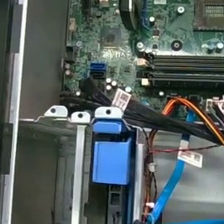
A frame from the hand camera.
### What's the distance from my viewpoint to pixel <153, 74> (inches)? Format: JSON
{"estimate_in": 13.8}

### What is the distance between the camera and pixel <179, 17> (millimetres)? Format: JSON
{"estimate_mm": 367}

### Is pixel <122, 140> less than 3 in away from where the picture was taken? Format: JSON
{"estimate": false}

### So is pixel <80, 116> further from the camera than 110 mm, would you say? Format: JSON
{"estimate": true}

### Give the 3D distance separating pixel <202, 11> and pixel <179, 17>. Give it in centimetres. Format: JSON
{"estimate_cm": 2.5}

